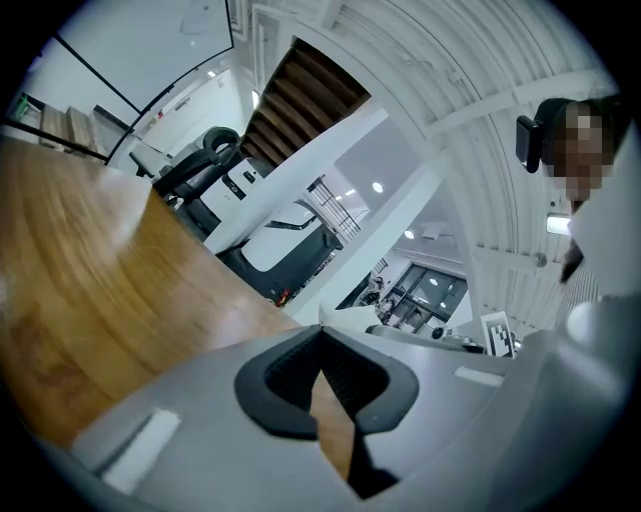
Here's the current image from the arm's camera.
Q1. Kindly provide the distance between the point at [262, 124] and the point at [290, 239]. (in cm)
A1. roughly 241.1cm

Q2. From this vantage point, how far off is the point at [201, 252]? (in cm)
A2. roughly 42.4cm

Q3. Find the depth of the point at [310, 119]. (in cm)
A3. roughly 177.8cm

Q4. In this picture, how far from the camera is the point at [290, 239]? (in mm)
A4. roughly 1396mm

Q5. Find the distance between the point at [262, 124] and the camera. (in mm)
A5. roughly 2100mm

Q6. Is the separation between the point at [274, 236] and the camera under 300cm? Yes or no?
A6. yes

